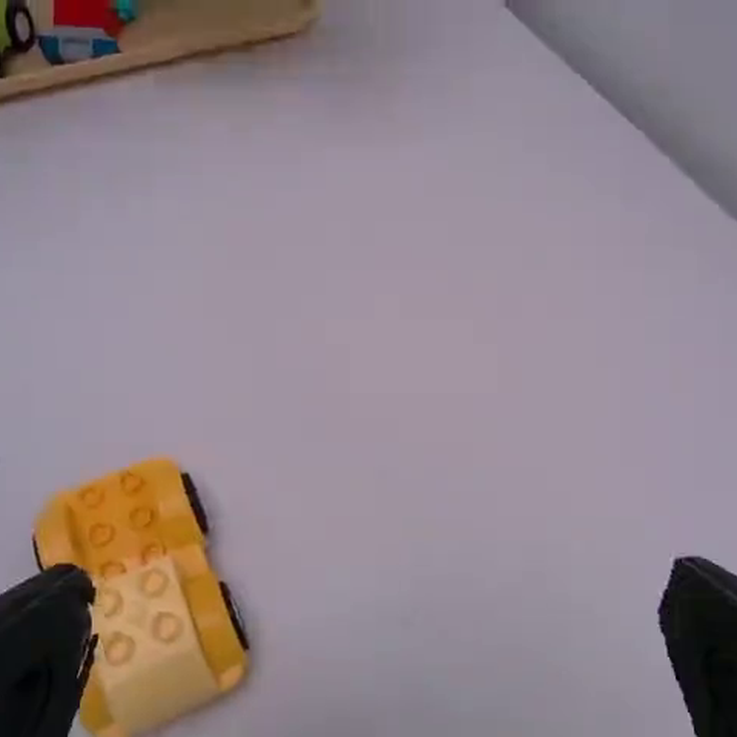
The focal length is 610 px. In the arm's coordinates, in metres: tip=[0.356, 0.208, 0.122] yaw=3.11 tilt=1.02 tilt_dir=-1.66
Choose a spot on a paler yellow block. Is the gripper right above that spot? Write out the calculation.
Paler yellow block: at (157, 682)
Going straight down, the gripper lands at: (345, 692)
Error right in the picture ≈ -0.063 m
Error up in the picture ≈ 0.000 m
Picture right, in the arm's axes = (cos(yaw), sin(yaw)) = (cos(3.11), sin(3.11)) = (-1.000, 0.032)
Picture up, in the arm's axes = (-sin(yaw), cos(yaw)) = (-0.032, -1.000)
Move = error right · picture right + error up · picture up = -0.063 · (-1.000, 0.032) + 0.000 · (-0.032, -1.000) = (0.063, -0.002) m
New position = tip + move = (0.356, 0.208) + (0.063, -0.002) = (0.419, 0.206) m
Length of the move = √(0.063² + (-0.002)²) = 0.063 m
Lined up (within 0.02 m)? 0.063 ≥ 0.02, so no
